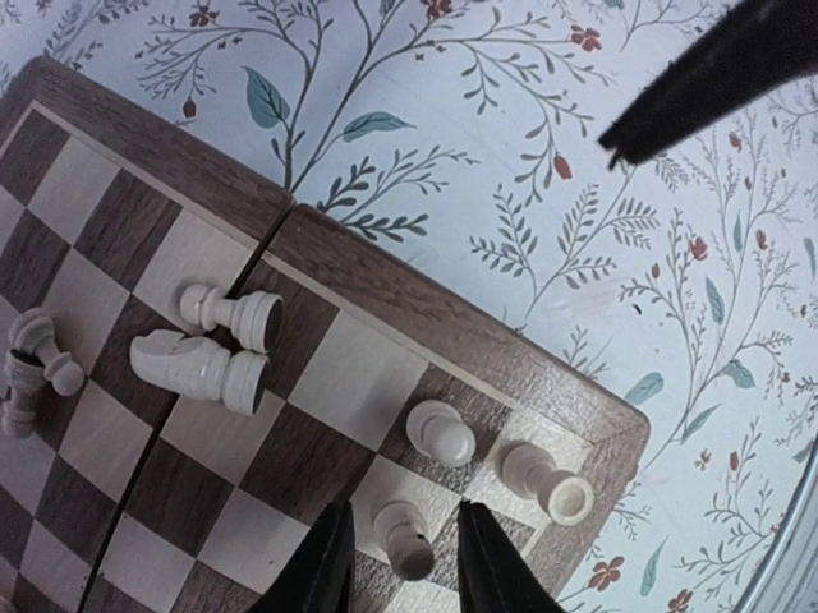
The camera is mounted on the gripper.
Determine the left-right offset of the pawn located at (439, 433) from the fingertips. Maybe 0.7 cm right.
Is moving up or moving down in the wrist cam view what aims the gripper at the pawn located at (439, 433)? Looks like up.
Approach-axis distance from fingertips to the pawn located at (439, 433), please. About 1.3 cm.
